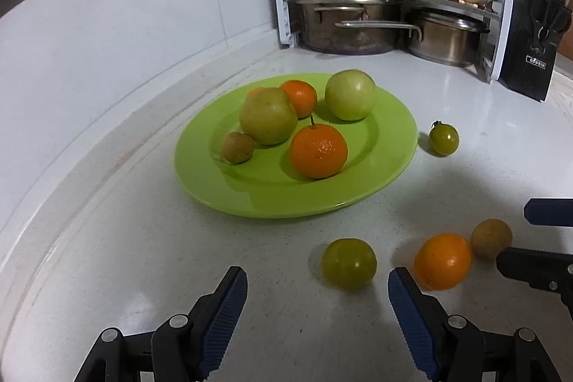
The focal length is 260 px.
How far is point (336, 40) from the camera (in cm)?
37.8
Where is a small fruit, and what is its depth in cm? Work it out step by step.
Position in the image: (348, 264)
Endpoints: (319, 265), (377, 265)
Apparent size = 377 − 319 = 58 px
Real size ≈ 3.0 cm
Depth = focal length × real size / apparent size = 260 × 3.0 / 58 = 13.4 cm
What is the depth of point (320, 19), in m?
0.357
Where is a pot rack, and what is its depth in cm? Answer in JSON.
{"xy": [287, 16], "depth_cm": 39.1}
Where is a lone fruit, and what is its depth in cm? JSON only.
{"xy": [444, 139], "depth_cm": 19.8}
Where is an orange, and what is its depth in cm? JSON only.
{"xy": [443, 262], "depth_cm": 11.9}
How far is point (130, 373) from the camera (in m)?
0.054
